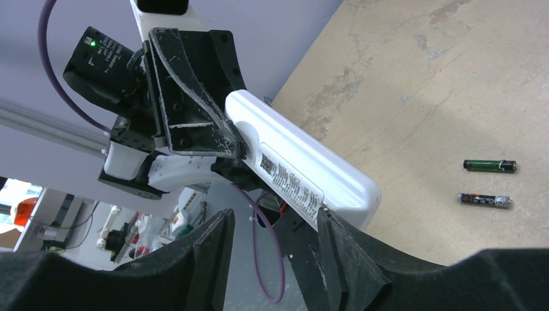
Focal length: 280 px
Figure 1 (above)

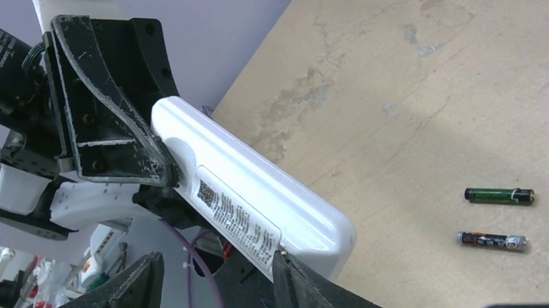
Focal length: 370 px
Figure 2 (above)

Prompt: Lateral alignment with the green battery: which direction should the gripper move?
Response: right

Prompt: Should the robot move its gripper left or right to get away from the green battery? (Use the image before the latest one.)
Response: left

